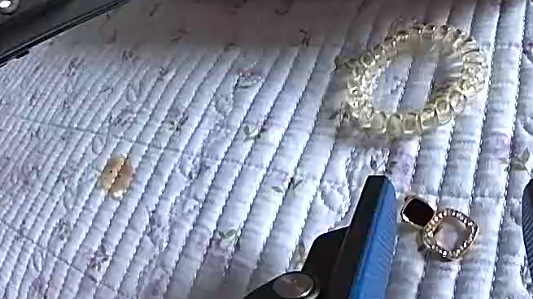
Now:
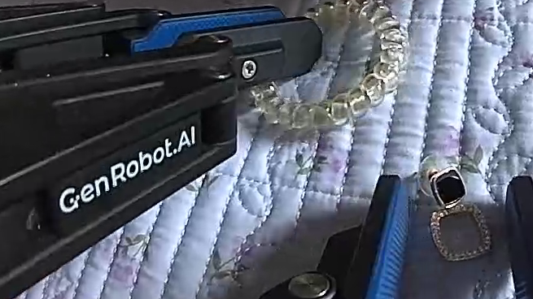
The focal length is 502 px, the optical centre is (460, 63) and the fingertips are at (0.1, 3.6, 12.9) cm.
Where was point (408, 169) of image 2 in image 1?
[467, 169]
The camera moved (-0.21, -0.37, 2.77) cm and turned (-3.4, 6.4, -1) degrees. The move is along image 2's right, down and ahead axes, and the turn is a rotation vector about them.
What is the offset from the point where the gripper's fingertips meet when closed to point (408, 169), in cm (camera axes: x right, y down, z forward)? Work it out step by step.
In image 1: (467, 169)
Lens distortion: small
Without the rotation = (467, 169) rotated by (3.4, -6.4, 1) degrees = (409, 138)
Parallax in y = 138 − 169 = -31 px
Pixels from centre = 138 − 63 = 75 px
Depth = (focal length × move down − pixels from centre × move ahead) ÷ parallax = (502 × (-0.37) − 75 × 2.77) ÷ (-31) = (-185.74 − 207.75) ÷ (-31) = -393.49 ÷ (-31) = 12.7 cm
Right of the camera = (x − centre x) × depth ÷ focal length = (408 − 460) × 12.7 ÷ 502 = -1.3 cm
Down from the camera = (y − centre y) × depth ÷ focal length = (169 − 63) × 12.7 ÷ 502 = 2.7 cm
Offset = (right, down, depth) − fingertips = (-1.3, 2.7, 12.7) − (0.1, 3.6, 12.9) = (-1.4, -0.9, -0.2) cm
Is that point where the fingertips would close? yes
